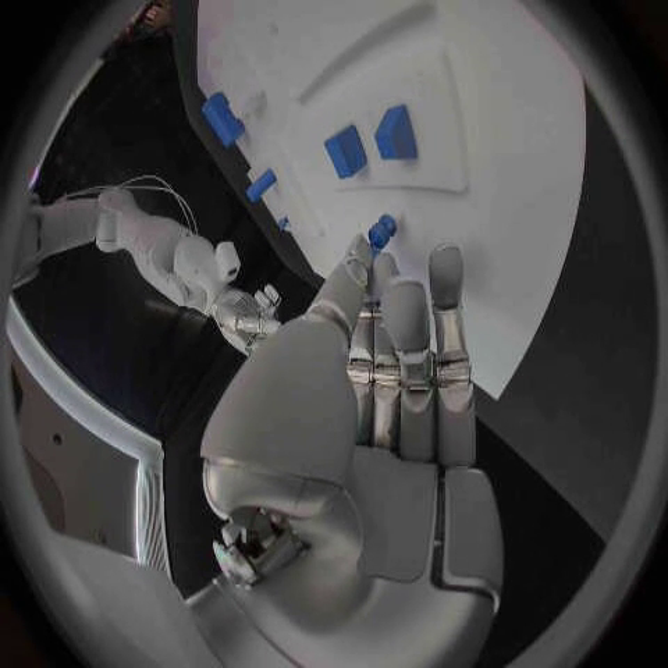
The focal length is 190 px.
> Tell me how far into the scene point column 292, row 283 sits, measured from the camera.
[A] 550 mm
[B] 2184 mm
[C] 276 mm
[D] 1096 mm
D
> If you measured from the camera, would point column 404, row 216 or point column 476, row 383 be closer?
[A] point column 404, row 216
[B] point column 476, row 383
A
> How far from the camera would you say point column 198, row 350 is?
[A] 555 mm
[B] 2616 mm
[C] 1205 mm
[D] 5681 mm
C
> If I'm looking through this camera, how far away is point column 468, row 216?
[A] 111 mm
[B] 52 mm
[C] 76 mm
C
> what is distance of point column 201, row 430 to the camera
[A] 944 mm
[B] 536 mm
[C] 304 mm
A
> distance from point column 315, row 173 to point column 198, row 350?
[A] 8519 mm
[B] 2656 mm
[C] 4757 mm
[D] 1483 mm
D
> Is the separation between point column 315, row 173 and the camera under 110 mm?
[A] Yes
[B] No
B
